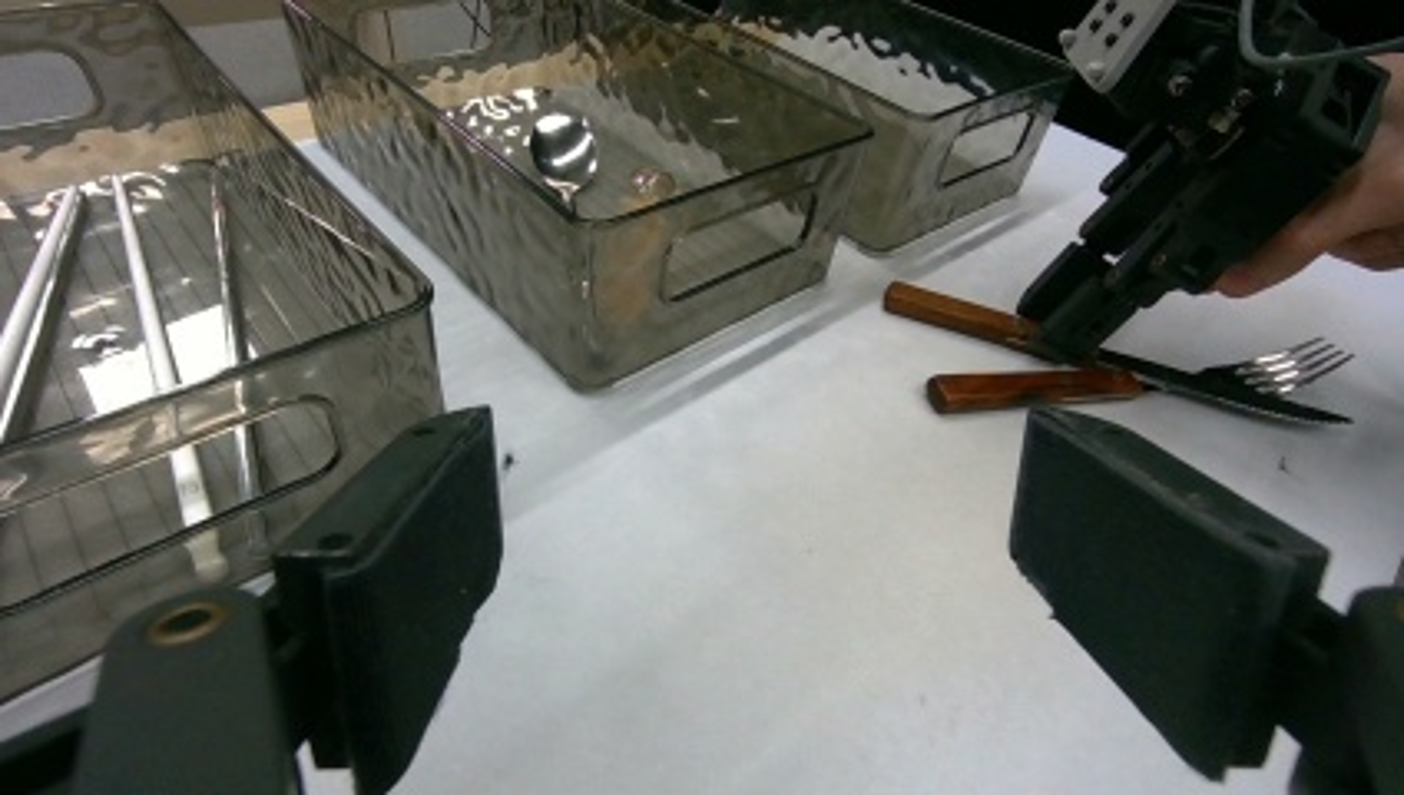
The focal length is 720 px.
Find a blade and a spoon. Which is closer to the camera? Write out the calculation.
Blade: at (1183, 382), depth ≈ 31.8 cm
Spoon: at (564, 140), depth ≈ 37.8 cm
Comparison: 31.8 < 37.8
Answer: blade
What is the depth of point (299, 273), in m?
0.309
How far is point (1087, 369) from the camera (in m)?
0.317
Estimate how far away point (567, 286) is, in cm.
24.9
